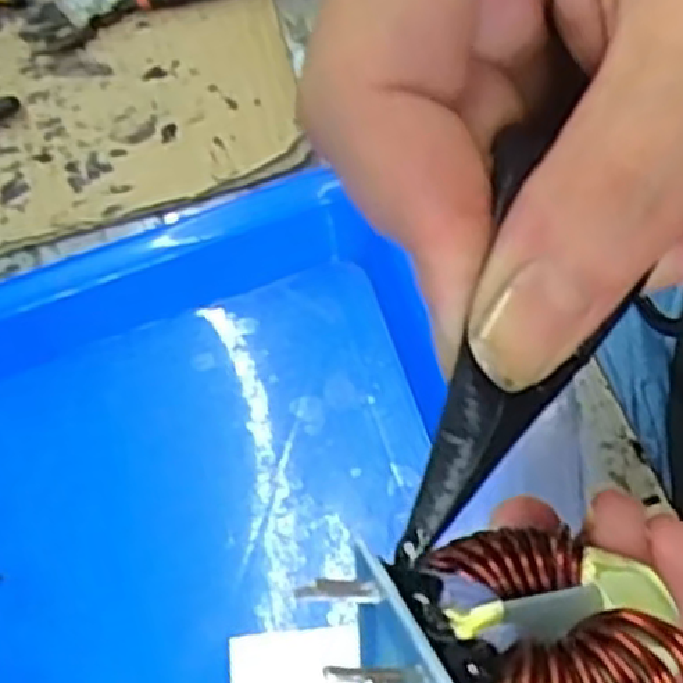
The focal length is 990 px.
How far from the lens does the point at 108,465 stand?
325 mm

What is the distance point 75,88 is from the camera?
393 mm

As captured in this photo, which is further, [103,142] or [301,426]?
[103,142]

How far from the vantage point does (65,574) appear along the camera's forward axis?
1.030 feet

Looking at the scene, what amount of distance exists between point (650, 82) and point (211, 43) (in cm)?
28.5

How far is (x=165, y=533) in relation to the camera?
31.5 cm

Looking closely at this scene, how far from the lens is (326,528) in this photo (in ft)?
0.999

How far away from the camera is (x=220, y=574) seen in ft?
1.007

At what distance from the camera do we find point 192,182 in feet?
1.198

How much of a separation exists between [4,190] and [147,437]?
116 mm

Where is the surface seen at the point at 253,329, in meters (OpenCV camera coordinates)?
(-0.028, -0.004, 0.337)

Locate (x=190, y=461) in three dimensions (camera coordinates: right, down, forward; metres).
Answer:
(-0.047, 0.038, 0.322)

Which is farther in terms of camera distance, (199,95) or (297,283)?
(199,95)

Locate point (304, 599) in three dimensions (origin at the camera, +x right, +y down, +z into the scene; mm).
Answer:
(-10, 76, 298)

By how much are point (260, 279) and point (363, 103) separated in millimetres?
208

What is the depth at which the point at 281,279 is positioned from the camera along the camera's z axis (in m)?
0.338

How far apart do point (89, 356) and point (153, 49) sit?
0.132 m

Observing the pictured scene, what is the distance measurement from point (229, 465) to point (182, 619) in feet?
0.159

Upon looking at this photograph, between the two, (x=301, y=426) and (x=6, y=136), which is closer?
(x=301, y=426)

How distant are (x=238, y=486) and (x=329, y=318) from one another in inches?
2.46

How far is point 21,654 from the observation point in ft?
1.005
